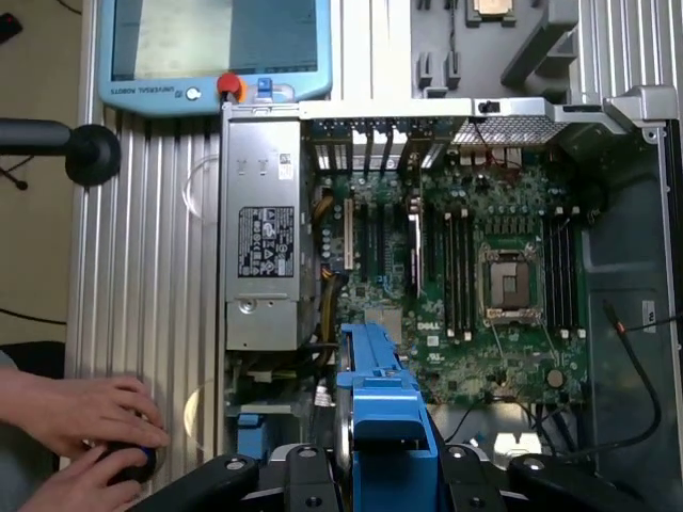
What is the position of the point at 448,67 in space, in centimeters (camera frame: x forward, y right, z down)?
(53.8, 13.9, -24.9)

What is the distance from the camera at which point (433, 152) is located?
18.18 inches

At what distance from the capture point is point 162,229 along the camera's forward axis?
1.839 feet

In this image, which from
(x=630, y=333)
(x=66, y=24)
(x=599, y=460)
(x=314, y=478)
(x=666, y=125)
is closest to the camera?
(x=314, y=478)

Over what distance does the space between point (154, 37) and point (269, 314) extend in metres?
0.415

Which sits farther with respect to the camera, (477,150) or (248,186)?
(477,150)

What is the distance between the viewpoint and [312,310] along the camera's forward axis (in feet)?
1.580

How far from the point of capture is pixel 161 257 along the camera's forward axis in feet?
1.830

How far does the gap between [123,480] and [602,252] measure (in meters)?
0.614

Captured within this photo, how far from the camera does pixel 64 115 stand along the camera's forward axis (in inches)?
58.86

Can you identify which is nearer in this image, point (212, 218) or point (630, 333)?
point (630, 333)

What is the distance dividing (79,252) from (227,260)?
0.310 meters

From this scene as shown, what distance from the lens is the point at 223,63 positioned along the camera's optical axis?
0.531 meters

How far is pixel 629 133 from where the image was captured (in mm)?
390

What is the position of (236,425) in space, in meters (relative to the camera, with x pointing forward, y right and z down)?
(0.391, -0.097, 0.153)

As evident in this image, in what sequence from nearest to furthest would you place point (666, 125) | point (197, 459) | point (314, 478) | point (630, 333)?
1. point (314, 478)
2. point (666, 125)
3. point (630, 333)
4. point (197, 459)

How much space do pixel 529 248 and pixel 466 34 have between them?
0.296 meters

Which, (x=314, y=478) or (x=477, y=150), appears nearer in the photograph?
(x=314, y=478)

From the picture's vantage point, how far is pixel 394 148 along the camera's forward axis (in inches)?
18.25

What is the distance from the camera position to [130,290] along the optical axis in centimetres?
55.5

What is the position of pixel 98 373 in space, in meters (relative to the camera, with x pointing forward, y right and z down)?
(0.546, -0.317, 0.148)

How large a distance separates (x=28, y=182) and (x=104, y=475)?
56.69 inches

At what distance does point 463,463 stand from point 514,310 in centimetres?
45.6
